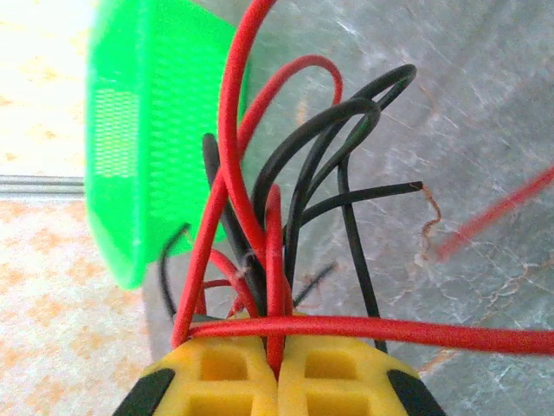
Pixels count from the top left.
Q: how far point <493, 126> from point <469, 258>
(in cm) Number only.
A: 5.5
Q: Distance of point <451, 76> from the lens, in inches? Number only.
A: 5.9
